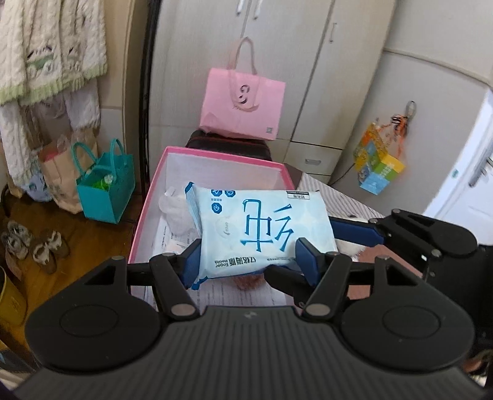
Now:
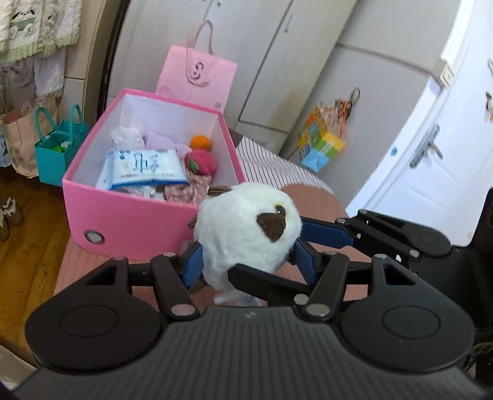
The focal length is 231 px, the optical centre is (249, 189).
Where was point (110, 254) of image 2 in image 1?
hidden
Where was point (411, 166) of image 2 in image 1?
[470, 185]
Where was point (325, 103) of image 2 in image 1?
[381, 121]
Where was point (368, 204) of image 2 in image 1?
hidden
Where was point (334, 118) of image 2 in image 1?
[391, 137]
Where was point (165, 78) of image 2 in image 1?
[209, 105]
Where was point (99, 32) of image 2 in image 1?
[129, 58]
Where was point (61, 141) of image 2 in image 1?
[104, 174]
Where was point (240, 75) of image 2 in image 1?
[288, 94]
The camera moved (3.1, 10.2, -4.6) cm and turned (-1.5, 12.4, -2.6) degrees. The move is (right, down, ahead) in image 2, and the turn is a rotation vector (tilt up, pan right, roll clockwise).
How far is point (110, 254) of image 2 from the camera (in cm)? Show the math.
Same point in image 1: hidden, so can't triangulate
Depth: about 23.3 cm
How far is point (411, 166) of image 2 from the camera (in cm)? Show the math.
Same point in image 1: (470, 185)
Lens distortion: too large to triangulate
Depth: about 79.2 cm
